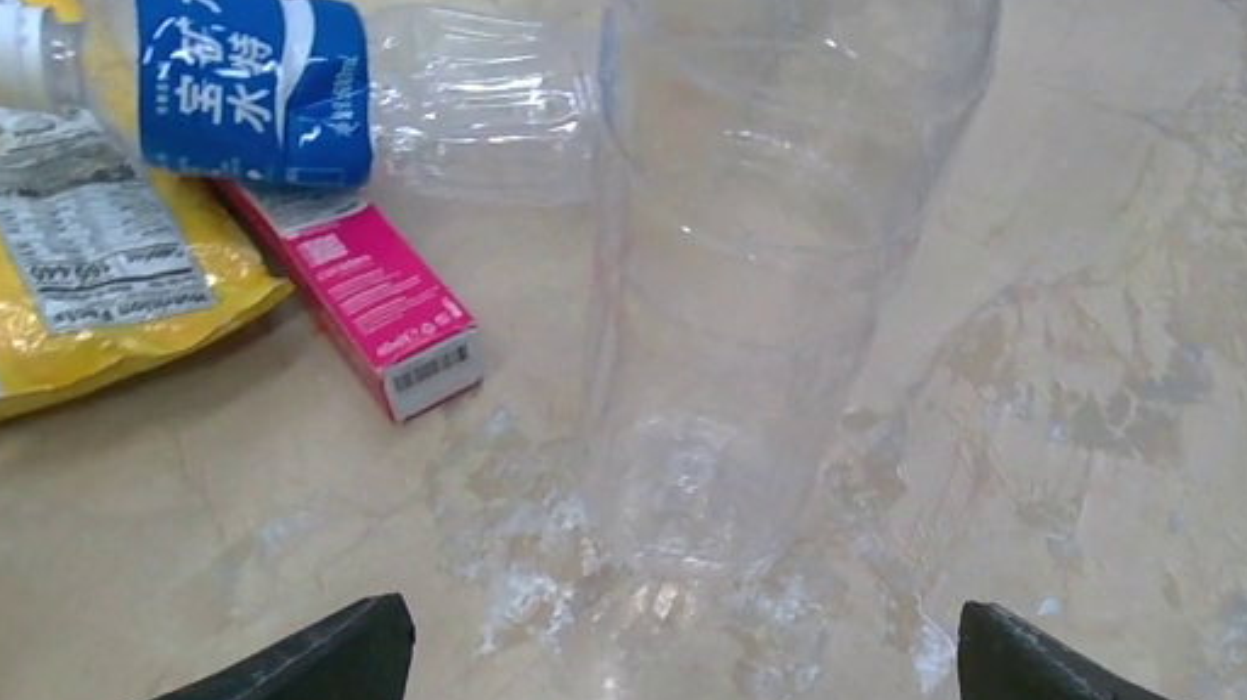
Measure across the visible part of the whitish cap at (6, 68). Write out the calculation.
Actual span ~ 2.9 cm
Edge pixels: (6, 3), (6, 105)
Span in pixels = 105 - 3 = 102 px
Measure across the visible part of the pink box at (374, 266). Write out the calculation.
Actual span ~ 3.8 cm
Edge pixels: (315, 310), (407, 242)
Span in pixels = sqrt((407 - 315)**2 + (310 - 242)**2) = 114 px
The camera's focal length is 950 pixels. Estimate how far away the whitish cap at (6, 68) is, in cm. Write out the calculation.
Distance = focal length * actual span / span in pixels = 950 * 2.9 / 102 = 27.0 cm
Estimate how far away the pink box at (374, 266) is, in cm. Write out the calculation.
Distance = focal length * actual span / span in pixels = 950 * 3.8 / 114 = 31.7 cm
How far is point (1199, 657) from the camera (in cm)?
32.5
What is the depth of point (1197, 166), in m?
0.473
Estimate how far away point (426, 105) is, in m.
0.334
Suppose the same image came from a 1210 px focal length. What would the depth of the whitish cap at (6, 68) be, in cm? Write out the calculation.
Distance = focal length * actual span / span in pixels = 1210 * 2.9 / 102 = 34.4 cm
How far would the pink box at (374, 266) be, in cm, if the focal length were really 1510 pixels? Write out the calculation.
Distance = focal length * actual span / span in pixels = 1510 * 3.8 / 114 = 50.3 cm
